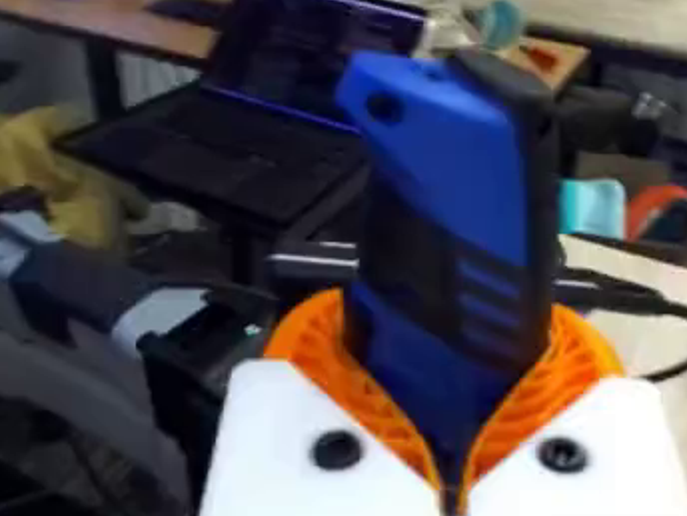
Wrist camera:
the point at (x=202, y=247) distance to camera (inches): 86.8
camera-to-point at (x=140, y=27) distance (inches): 66.6
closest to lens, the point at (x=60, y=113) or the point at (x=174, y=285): point at (x=174, y=285)
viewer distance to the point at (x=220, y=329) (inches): 15.8
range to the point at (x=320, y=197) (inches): 33.4
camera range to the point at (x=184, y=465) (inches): 16.0
